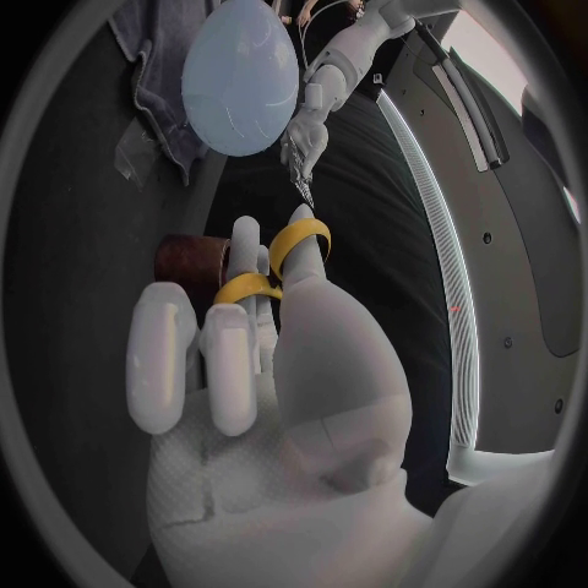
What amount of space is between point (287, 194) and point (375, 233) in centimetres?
58.0

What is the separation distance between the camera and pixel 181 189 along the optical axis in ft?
0.776

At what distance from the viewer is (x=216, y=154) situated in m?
0.350

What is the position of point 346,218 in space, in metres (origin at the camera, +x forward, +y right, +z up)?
(0.903, 0.332, 0.353)

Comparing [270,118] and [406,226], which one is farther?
[406,226]

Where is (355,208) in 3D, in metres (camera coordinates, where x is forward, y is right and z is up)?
(0.940, 0.417, 0.427)

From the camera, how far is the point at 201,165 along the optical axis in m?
0.290

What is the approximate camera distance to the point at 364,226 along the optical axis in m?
0.925

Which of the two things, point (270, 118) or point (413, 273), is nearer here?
point (270, 118)

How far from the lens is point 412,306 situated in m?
0.884

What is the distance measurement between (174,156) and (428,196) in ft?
5.912

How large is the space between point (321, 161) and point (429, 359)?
1290 mm

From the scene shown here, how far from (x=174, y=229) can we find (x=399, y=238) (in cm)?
124.6

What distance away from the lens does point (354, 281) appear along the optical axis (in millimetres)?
827

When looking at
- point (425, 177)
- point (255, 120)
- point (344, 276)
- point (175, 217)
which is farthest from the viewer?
point (425, 177)

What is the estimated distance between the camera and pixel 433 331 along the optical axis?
34.57 inches

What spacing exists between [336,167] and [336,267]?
2.048 ft

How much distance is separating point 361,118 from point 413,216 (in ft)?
3.506

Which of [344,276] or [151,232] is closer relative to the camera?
[151,232]

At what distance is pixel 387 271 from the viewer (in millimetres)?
896

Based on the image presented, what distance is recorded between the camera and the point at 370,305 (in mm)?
815

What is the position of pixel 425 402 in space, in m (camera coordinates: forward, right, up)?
(0.759, 0.876, -0.564)

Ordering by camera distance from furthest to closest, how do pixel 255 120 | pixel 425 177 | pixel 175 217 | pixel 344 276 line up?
1. pixel 425 177
2. pixel 344 276
3. pixel 175 217
4. pixel 255 120
